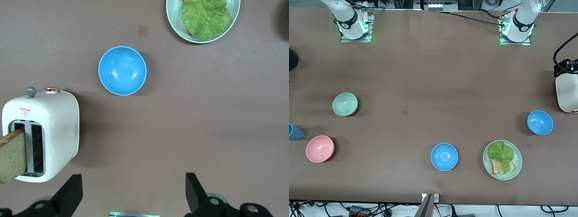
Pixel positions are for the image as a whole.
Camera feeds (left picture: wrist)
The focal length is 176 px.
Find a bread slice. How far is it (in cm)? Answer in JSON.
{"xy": [11, 156], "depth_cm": 39.8}
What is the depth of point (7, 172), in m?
0.394
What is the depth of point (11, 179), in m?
0.408
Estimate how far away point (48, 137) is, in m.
0.425
